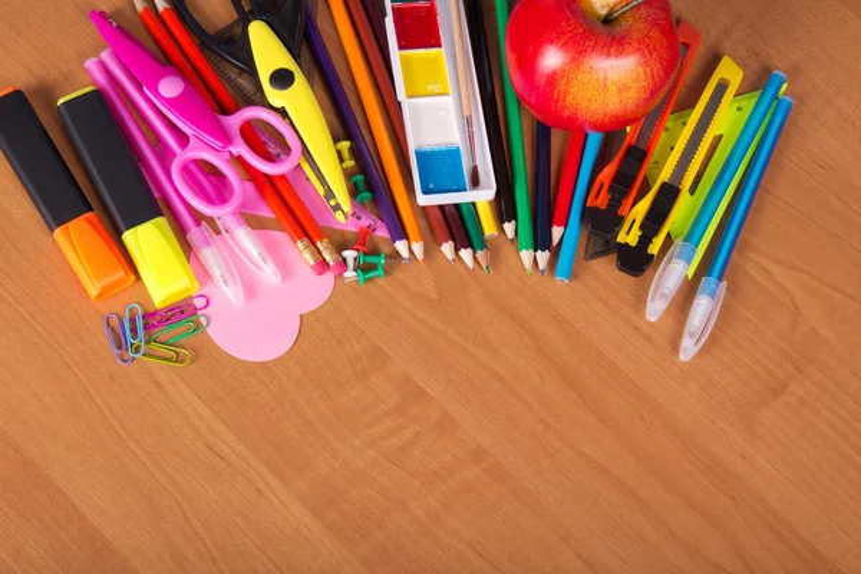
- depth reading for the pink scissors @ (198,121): 73.8 centimetres
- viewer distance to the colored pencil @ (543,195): 76.9 centimetres
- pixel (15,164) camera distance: 74.4 centimetres
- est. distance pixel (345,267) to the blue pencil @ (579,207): 12.7 centimetres
